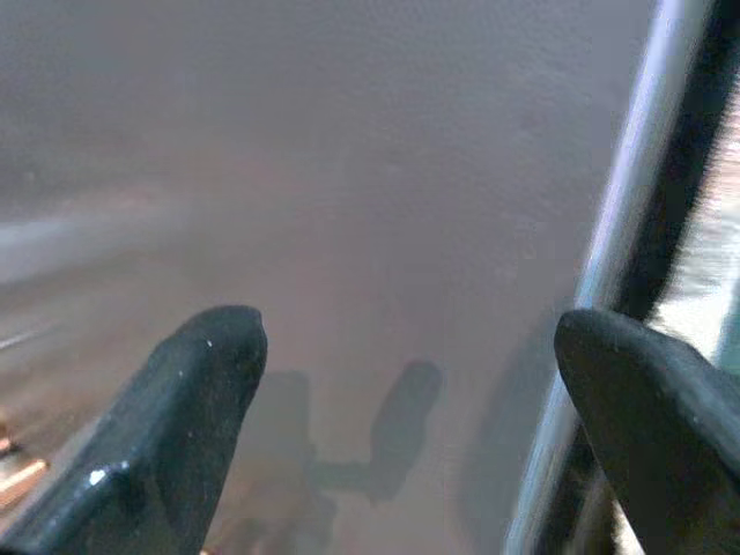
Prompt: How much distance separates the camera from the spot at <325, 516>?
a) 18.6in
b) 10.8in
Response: b

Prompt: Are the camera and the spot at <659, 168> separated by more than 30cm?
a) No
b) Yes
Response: a

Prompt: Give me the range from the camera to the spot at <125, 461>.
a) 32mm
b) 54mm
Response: b

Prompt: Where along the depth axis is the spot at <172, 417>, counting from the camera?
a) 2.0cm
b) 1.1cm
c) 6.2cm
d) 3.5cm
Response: c

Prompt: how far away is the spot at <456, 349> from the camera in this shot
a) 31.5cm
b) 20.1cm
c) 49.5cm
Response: b

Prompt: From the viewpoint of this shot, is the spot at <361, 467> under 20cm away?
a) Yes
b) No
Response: b

